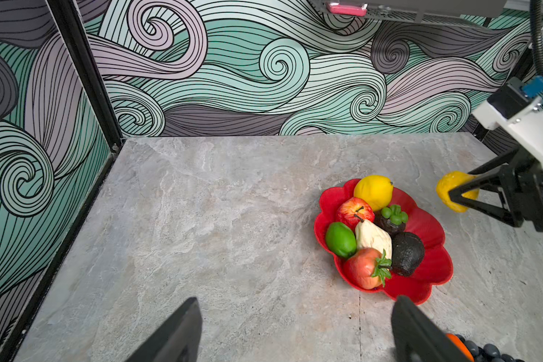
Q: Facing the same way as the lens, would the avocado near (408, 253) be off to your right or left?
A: Right
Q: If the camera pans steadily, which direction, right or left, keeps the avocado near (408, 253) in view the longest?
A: Right
